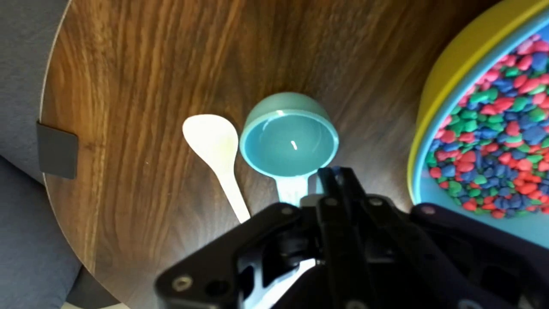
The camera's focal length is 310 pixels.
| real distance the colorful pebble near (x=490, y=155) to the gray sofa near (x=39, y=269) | 1389 mm |
